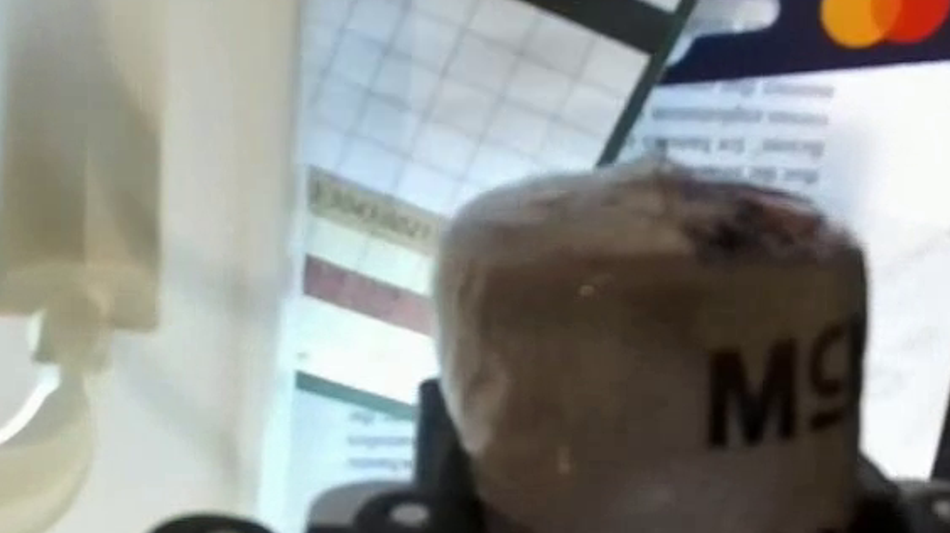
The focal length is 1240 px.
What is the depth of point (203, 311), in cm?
18.0
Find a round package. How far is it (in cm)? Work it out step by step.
Position in the image: (653, 457)
Edges: (459, 440), (859, 440)
Apparent size = 859 − 459 = 400 px
Physical size ≈ 4.4 cm
Distance = focal length × physical size ÷ apparent size = 1240 × 4.4 ÷ 400 = 13.6 cm
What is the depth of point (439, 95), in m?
0.170
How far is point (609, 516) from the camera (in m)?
0.132
